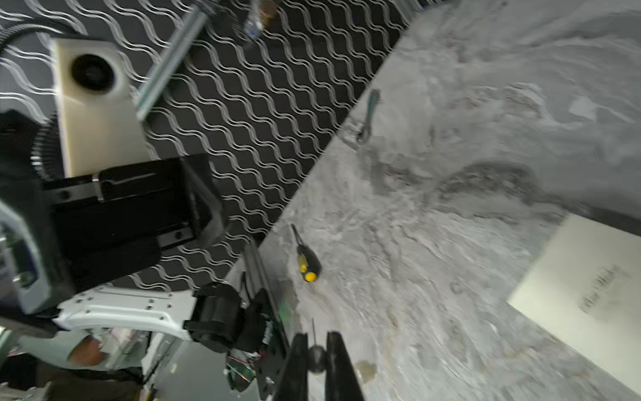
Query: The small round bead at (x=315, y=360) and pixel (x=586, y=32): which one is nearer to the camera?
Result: the small round bead at (x=315, y=360)
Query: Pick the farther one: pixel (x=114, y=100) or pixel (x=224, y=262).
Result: pixel (x=224, y=262)
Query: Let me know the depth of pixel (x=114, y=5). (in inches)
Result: approximately 20.2 inches
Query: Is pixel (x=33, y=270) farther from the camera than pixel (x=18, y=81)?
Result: no
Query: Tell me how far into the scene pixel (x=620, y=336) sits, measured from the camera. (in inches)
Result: approximately 7.4 inches
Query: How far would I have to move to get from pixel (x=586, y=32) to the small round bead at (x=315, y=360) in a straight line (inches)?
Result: approximately 18.8 inches
